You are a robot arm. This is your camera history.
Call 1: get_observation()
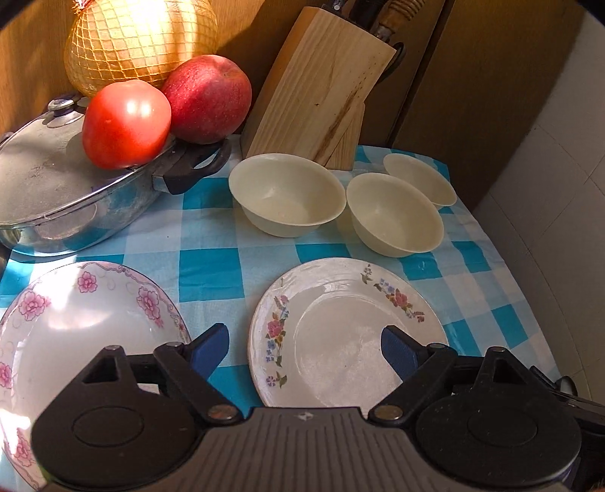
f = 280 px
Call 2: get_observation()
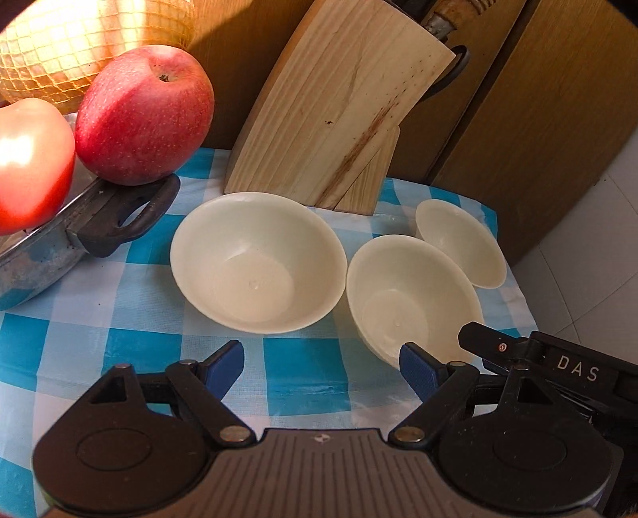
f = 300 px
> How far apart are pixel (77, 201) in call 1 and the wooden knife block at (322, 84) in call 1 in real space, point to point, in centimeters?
27.9 centimetres
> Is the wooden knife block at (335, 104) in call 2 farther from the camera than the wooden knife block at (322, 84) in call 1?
nope
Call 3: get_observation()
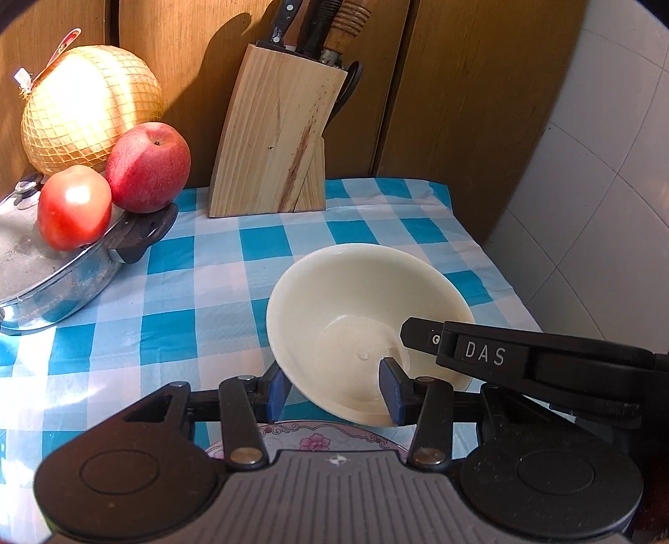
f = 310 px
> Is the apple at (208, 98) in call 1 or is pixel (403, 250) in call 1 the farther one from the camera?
pixel (403, 250) in call 1
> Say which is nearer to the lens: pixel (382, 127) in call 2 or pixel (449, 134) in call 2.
pixel (382, 127) in call 2
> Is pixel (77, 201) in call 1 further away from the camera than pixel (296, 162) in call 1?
nope
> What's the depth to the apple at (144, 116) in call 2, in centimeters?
10.8 centimetres
